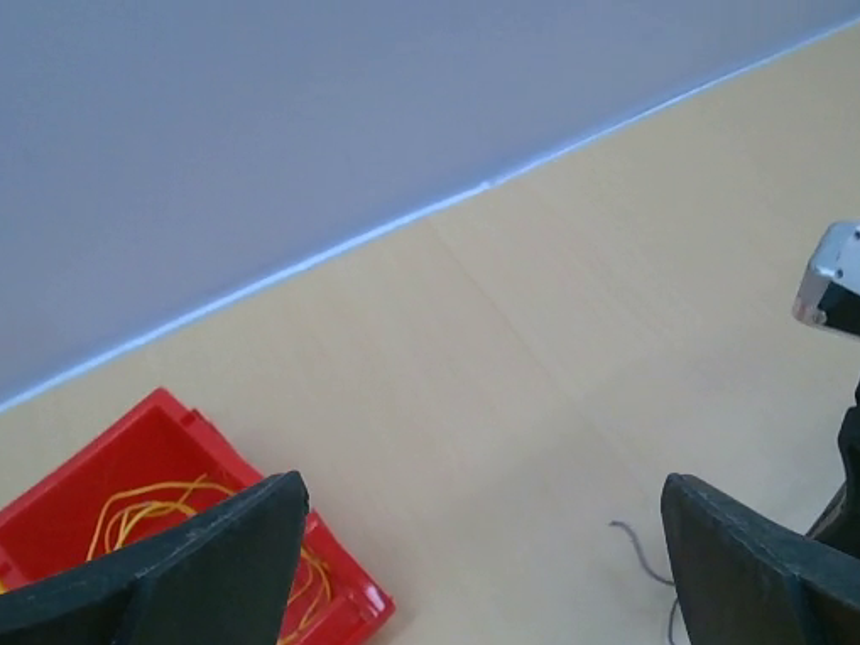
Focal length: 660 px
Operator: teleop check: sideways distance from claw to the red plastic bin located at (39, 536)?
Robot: About 247 mm left.
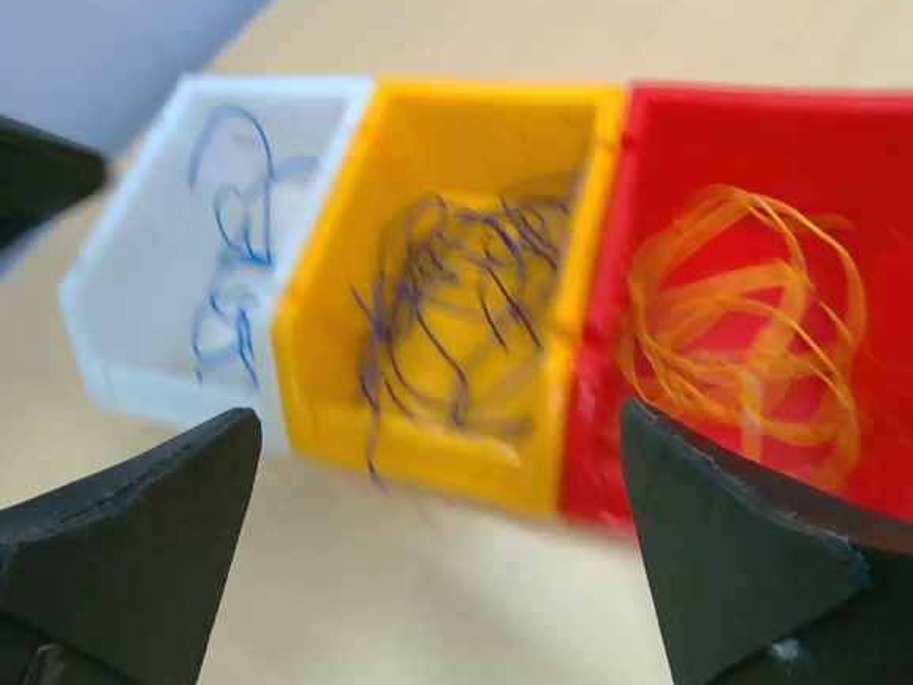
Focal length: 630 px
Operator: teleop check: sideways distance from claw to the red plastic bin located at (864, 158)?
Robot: About 172 mm right.
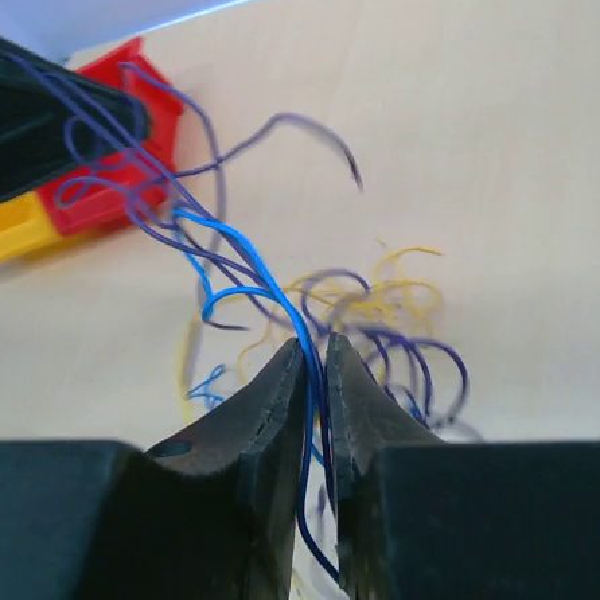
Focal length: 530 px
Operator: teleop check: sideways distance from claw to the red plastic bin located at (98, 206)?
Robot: About 225 mm left.
